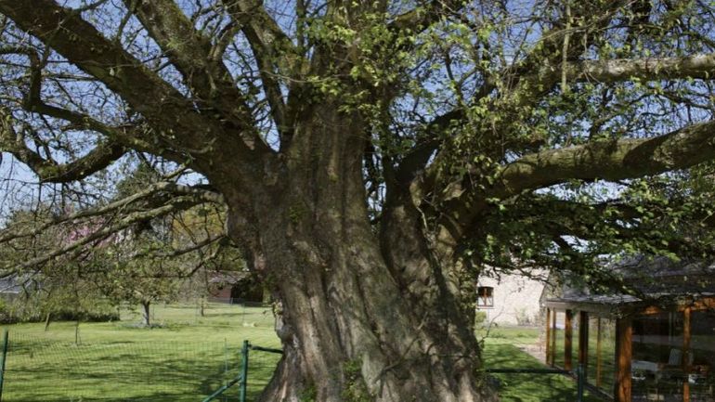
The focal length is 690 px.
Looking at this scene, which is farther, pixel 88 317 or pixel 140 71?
pixel 88 317

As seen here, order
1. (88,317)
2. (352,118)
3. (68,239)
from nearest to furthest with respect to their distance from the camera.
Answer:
(352,118) → (68,239) → (88,317)

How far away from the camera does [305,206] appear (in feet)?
25.3

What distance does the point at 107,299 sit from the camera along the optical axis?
476 inches

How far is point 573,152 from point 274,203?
3.23m

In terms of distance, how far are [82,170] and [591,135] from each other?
259 inches

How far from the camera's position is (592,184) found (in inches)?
312

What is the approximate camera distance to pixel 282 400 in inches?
298

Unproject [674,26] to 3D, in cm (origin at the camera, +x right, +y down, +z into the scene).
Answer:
(372, -205, 815)

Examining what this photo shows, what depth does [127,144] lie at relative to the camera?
7.30 metres

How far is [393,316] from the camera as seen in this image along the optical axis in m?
7.51

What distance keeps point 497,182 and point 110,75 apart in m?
4.17

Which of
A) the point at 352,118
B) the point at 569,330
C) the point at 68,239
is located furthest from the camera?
the point at 569,330

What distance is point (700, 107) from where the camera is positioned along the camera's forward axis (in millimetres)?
7930

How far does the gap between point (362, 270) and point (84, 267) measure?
5268 millimetres

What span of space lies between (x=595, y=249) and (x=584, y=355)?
47.6ft

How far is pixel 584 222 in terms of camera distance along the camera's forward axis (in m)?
8.45

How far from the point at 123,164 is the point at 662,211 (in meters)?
7.52

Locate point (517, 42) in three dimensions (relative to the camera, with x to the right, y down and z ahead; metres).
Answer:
(1.83, -1.81, 7.93)

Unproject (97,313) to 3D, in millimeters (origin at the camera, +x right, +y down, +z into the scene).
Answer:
(-15309, 6604, 40844)

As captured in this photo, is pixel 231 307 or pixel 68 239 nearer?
pixel 68 239

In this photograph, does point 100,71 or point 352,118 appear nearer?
point 100,71

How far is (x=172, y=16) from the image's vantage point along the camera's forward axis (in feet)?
25.5
